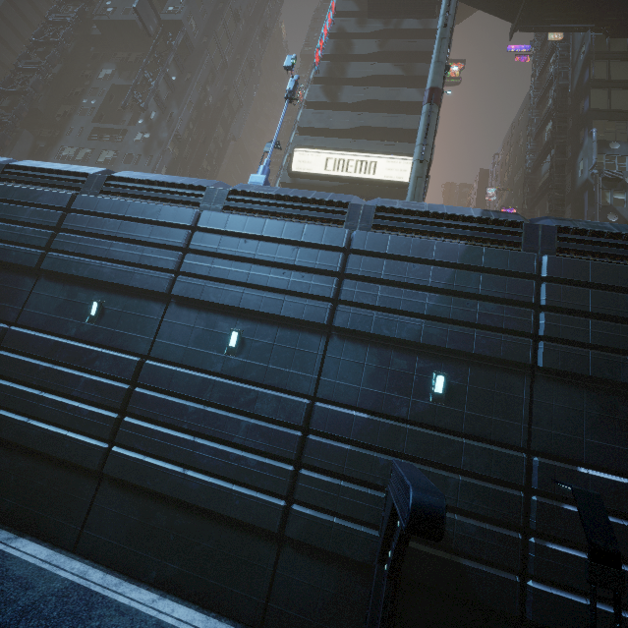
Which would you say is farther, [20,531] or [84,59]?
[84,59]

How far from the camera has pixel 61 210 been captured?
13.5m

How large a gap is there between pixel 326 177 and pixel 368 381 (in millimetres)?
20618

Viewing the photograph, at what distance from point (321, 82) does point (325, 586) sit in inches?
1436

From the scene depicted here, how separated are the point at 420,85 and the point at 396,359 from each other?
30112mm

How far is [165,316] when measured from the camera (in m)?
11.3

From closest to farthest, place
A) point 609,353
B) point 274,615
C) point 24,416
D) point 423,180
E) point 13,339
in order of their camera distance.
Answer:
point 274,615, point 609,353, point 24,416, point 13,339, point 423,180

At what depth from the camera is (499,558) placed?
773cm

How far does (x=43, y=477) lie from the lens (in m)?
10.2

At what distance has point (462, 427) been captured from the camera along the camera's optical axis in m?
8.89

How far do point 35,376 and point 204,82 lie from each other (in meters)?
40.8

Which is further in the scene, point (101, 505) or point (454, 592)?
point (101, 505)

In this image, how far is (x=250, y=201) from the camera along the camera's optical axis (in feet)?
41.9

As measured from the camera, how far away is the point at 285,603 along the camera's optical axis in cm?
824

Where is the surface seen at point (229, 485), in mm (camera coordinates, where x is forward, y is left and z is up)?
(9127, 2447, -4977)

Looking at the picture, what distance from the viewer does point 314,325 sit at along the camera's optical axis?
10.4m

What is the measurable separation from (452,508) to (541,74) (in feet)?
140

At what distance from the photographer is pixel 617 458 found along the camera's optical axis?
322 inches

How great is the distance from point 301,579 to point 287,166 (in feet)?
86.8

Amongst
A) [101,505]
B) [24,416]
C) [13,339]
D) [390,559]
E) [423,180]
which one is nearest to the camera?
[390,559]

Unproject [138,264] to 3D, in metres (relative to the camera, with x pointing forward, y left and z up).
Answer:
(11.92, 6.67, 1.88)

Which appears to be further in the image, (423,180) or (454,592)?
(423,180)

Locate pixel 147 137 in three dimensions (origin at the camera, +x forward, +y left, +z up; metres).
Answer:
(34.18, 18.08, 19.30)
